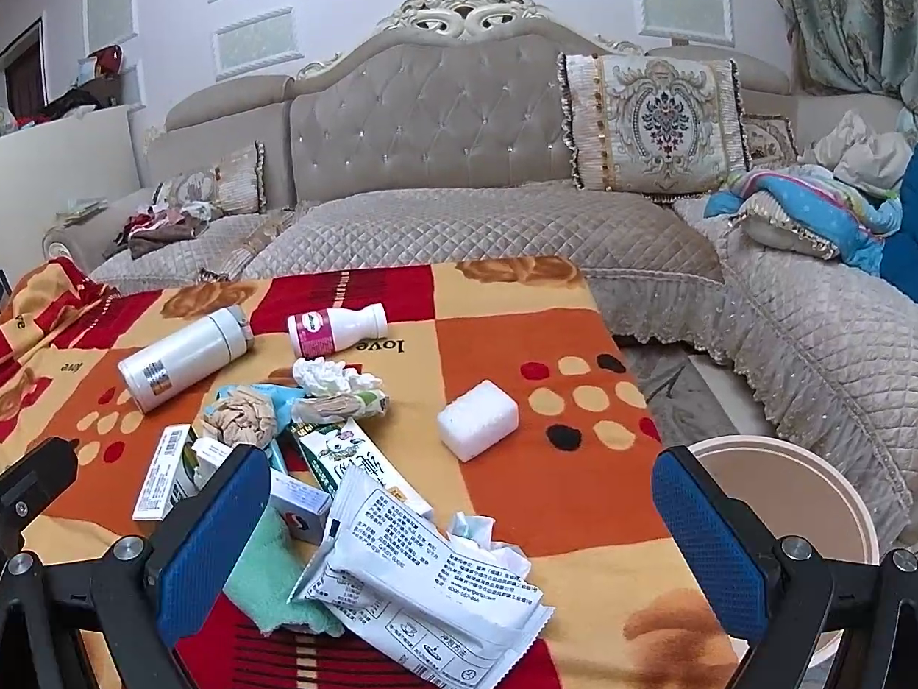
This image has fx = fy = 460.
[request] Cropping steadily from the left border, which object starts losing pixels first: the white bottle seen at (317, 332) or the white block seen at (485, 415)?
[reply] The white bottle.
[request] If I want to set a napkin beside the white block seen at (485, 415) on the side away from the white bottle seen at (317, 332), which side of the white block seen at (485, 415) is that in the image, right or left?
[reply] Right.
